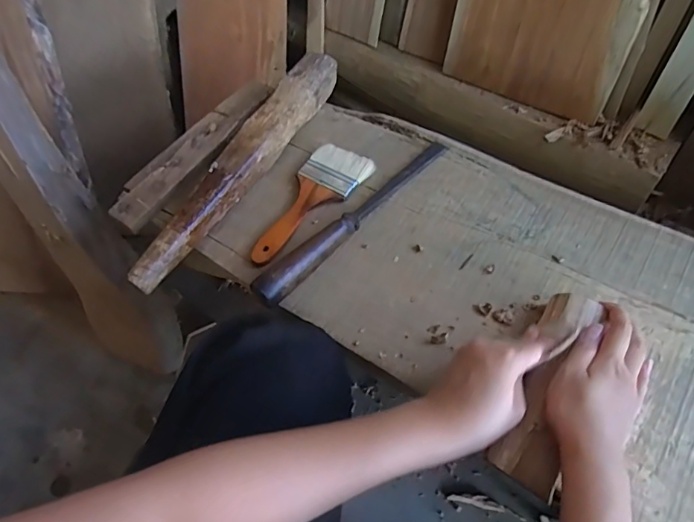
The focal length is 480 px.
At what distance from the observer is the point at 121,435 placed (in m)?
0.77

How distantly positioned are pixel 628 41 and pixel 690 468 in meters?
0.52

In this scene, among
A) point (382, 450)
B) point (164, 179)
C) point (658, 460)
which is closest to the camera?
point (382, 450)

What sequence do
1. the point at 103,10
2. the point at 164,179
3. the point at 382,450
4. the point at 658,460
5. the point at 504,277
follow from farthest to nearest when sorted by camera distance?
1. the point at 103,10
2. the point at 164,179
3. the point at 504,277
4. the point at 658,460
5. the point at 382,450

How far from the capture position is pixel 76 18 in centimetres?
66.7

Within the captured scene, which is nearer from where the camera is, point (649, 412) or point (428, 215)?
point (649, 412)

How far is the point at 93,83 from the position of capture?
71.8 centimetres

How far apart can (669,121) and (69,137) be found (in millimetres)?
875

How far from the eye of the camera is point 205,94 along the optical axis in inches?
35.43

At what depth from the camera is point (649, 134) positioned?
2.317ft

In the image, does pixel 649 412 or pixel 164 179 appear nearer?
pixel 649 412

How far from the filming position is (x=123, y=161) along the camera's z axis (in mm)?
813

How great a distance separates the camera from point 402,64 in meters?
0.84

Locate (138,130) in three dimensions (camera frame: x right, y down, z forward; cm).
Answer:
(-34.4, -21.6, 80.0)

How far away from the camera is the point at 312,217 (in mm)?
564

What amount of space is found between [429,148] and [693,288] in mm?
320

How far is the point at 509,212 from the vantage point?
0.55m

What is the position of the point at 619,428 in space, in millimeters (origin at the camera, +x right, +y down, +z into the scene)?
(213, 131, 380)

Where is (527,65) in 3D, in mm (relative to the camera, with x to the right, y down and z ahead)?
(272, -294, 730)

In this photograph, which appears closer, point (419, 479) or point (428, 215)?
point (428, 215)

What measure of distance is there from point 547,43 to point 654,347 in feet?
1.51

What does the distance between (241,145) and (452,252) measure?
27.1 cm

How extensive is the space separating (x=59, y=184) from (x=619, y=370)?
0.69m
